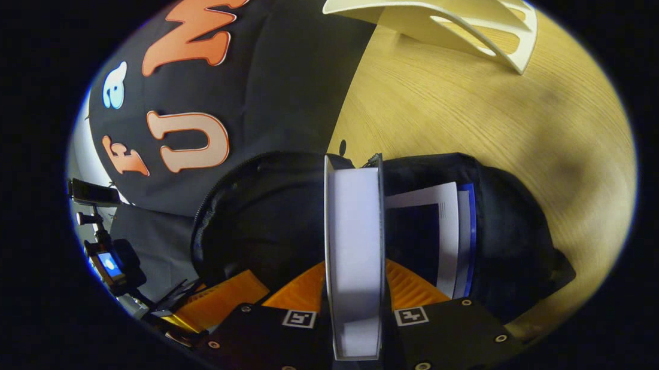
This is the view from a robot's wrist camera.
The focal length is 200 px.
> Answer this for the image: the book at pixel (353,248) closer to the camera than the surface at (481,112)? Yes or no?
yes
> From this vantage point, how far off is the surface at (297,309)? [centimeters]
7.9 cm
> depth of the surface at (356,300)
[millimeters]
107 mm
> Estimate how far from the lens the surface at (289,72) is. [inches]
17.0 in
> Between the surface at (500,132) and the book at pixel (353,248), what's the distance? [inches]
7.2 in
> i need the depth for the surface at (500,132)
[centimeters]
12.4 cm
